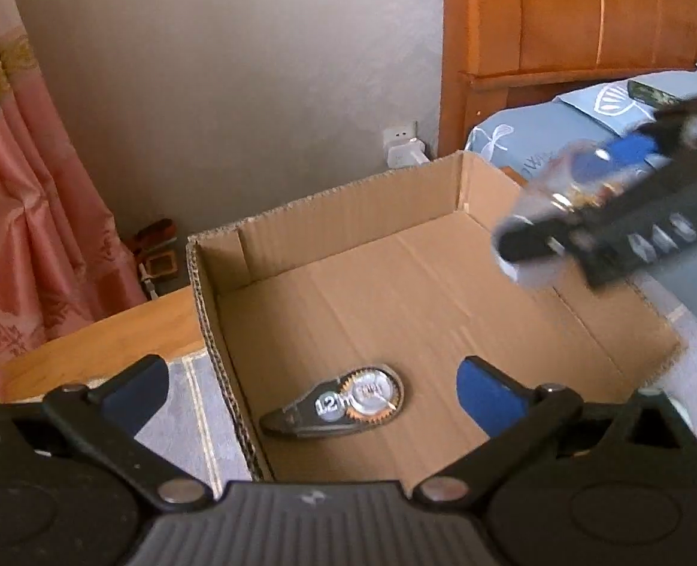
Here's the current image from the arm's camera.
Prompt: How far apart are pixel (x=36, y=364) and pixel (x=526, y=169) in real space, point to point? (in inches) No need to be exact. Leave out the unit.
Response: 28

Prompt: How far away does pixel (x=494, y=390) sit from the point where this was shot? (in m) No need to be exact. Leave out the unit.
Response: 0.12

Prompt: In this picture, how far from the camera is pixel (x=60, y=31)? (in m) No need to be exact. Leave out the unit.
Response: 0.54

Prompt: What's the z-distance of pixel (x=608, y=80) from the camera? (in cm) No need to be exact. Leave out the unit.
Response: 80

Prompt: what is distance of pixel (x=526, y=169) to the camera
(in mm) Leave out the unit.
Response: 673

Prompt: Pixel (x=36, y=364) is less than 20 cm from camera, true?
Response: No.

